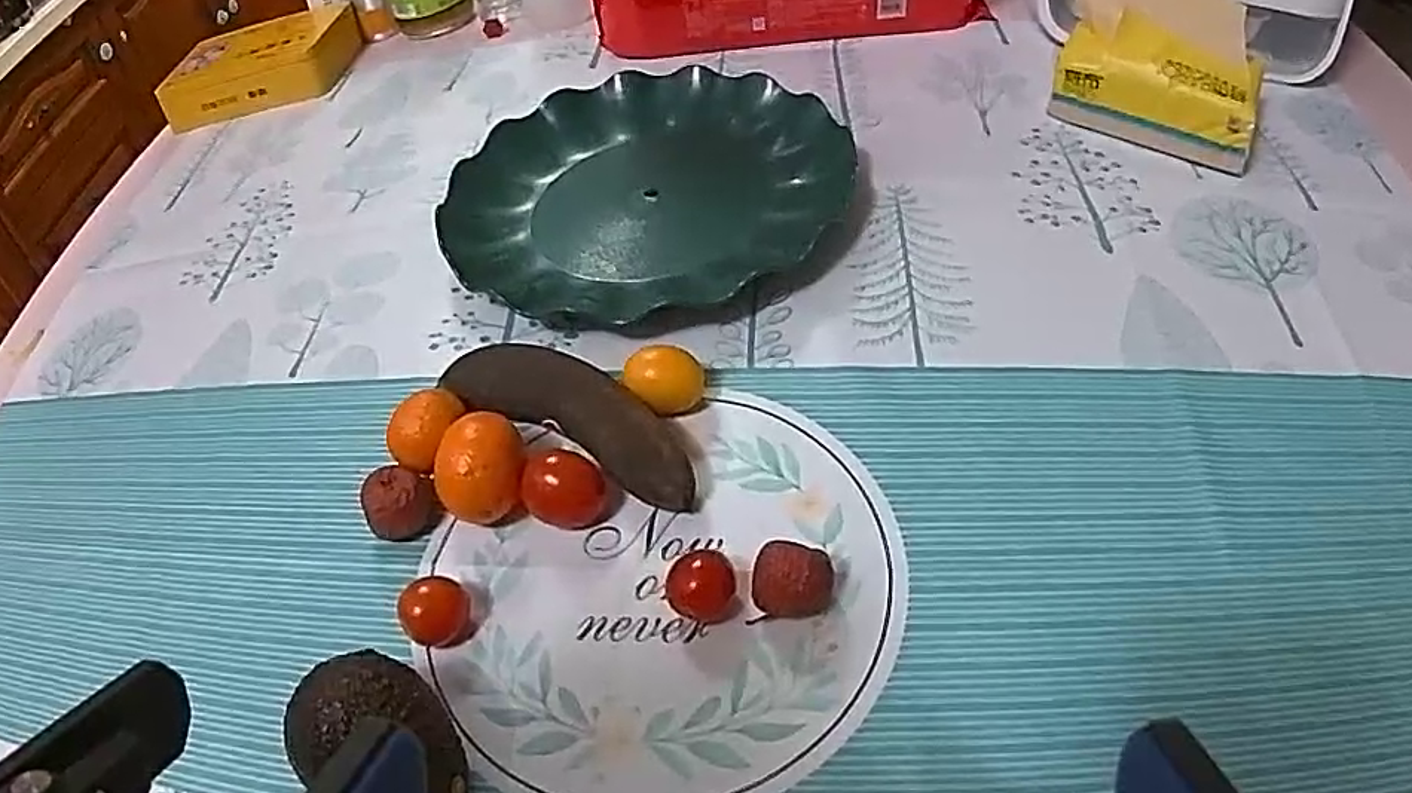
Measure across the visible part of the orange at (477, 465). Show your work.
Physical span ≈ 4.6 cm
Edges: (470, 521), (484, 412)
Span in the image = √((484 - 470)² + (521 - 412)²) = 110 px
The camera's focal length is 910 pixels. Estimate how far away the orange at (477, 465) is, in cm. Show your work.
Distance = focal length · physical span / span in the image = 910 · 4.6 / 110 = 38.1 cm
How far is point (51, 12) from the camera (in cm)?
107.6
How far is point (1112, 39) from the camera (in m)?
0.50
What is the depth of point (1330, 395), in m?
0.40
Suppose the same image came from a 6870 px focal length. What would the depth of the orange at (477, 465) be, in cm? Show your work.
Distance = focal length · physical span / span in the image = 6870 · 4.6 / 110 = 287.3 cm
